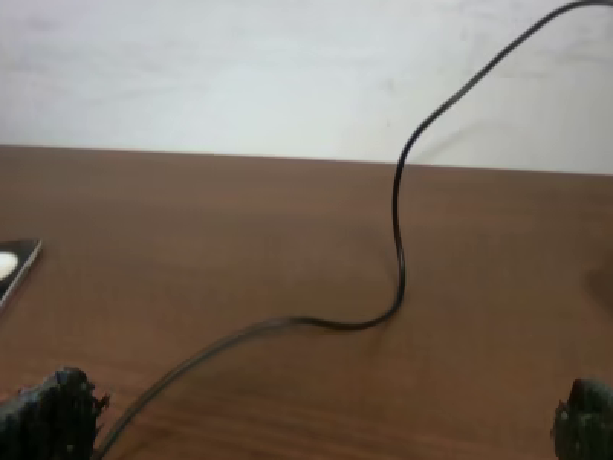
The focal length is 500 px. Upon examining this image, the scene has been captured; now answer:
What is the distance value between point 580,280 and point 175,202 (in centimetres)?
41.6

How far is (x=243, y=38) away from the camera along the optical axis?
596 mm

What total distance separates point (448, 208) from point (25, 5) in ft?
1.955

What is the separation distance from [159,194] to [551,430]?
0.464 metres

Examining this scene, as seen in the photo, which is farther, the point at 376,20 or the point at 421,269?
the point at 376,20

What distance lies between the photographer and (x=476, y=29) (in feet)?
1.719

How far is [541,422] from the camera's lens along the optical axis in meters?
0.282

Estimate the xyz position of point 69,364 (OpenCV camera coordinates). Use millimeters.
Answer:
(-164, 93, 354)

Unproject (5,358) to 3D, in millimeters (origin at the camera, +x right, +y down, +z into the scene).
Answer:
(-213, 91, 364)

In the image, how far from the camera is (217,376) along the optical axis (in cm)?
33.3

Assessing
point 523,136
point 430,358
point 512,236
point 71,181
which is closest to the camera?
point 430,358

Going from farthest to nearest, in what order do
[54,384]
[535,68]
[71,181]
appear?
[71,181] > [535,68] > [54,384]

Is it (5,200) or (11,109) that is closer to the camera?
(5,200)

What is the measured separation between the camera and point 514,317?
36.2 centimetres

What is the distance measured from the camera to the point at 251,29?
0.588 m

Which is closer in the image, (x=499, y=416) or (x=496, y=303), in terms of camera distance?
(x=499, y=416)

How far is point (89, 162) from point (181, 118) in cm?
14.0

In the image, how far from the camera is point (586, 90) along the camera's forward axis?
52.4 cm

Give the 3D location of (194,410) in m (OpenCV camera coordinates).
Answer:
(-0.068, 0.111, 0.311)

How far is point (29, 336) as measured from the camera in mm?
382

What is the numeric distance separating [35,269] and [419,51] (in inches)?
17.80

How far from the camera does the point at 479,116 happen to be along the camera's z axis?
0.569 meters

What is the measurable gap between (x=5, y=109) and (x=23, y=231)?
315mm
